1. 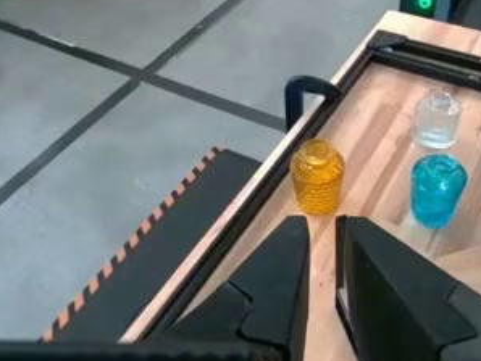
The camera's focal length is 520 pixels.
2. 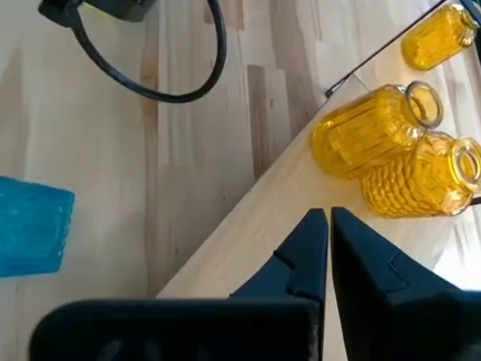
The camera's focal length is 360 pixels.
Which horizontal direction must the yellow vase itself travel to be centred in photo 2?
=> left
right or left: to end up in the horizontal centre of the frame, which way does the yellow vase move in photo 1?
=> left
